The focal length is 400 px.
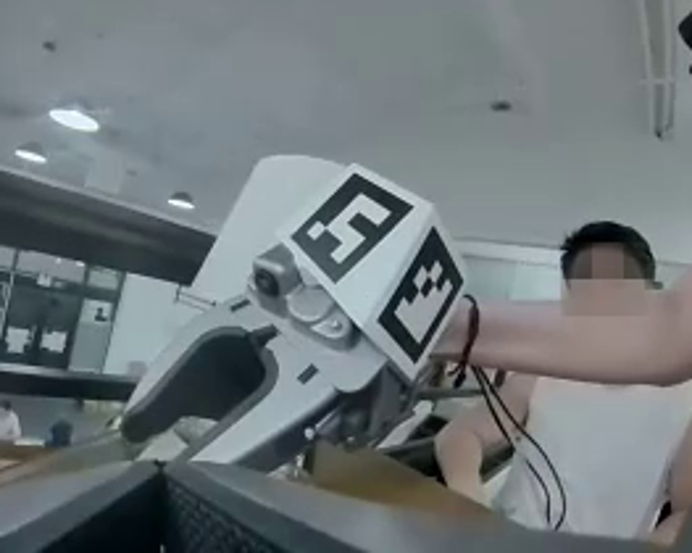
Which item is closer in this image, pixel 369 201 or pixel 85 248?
pixel 369 201

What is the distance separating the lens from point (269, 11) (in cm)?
272.5

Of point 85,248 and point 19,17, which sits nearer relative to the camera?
point 85,248

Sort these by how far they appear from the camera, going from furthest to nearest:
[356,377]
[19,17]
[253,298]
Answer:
[19,17], [253,298], [356,377]

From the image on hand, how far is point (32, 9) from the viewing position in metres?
2.201

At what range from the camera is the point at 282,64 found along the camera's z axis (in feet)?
10.899

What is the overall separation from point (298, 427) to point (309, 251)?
0.292 ft

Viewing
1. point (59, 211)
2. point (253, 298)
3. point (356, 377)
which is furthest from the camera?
point (59, 211)

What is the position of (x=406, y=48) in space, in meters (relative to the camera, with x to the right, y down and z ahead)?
(0.587, -1.776, 3.118)

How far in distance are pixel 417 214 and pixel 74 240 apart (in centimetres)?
36.6

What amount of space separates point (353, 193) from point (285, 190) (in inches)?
8.27

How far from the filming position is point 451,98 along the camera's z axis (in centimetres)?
367.4

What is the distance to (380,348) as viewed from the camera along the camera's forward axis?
192 mm

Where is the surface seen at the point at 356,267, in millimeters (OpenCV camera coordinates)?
(5, -4, 193)

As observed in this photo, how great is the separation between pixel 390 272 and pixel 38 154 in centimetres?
642.9

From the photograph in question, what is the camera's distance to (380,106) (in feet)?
12.654

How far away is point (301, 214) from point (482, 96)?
3.918 m

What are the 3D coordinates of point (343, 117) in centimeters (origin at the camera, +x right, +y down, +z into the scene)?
(4.2, -160.4, 405.0)

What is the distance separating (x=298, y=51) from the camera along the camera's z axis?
3162 mm

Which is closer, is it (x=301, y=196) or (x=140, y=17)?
(x=301, y=196)

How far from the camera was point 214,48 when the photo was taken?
3.066 metres

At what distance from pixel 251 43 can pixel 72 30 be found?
5.341 feet

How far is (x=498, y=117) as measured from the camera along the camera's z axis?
3852mm
